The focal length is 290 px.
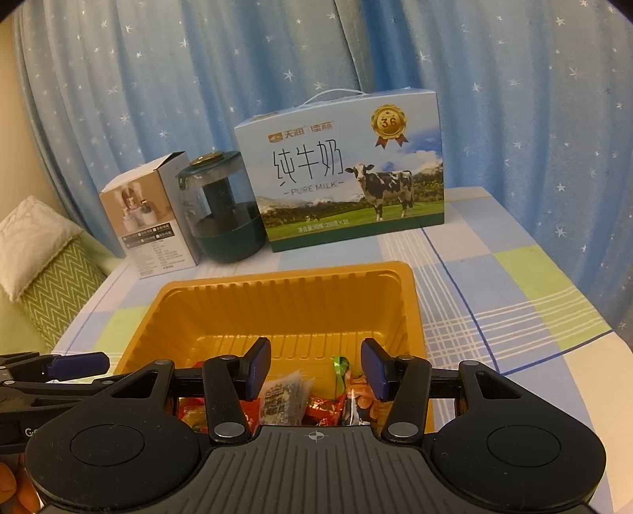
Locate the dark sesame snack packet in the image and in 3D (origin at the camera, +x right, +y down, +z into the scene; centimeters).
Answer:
[281,397], at (-2.6, 9.7, 21.6)

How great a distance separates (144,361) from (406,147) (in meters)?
0.406

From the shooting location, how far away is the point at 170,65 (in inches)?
22.25

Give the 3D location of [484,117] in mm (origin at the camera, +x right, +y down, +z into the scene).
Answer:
(333, -307, 457)

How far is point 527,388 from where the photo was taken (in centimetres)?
19.6

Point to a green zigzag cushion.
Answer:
(59, 289)

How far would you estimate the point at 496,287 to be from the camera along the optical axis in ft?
0.973

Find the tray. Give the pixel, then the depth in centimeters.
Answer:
(285, 308), 29.3 centimeters

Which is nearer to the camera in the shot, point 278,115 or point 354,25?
point 278,115

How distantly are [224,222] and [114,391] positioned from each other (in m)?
0.382

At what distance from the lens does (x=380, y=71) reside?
476mm

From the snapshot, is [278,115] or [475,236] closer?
[278,115]

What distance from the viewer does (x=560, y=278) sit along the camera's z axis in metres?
0.273

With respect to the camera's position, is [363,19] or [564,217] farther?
[564,217]

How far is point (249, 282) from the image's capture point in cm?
28.7

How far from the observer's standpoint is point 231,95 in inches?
23.12

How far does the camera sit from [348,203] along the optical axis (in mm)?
411

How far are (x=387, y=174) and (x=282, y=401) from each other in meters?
0.316

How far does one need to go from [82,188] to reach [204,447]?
1430mm

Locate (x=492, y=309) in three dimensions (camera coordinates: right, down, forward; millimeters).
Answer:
(189, 39, 274)
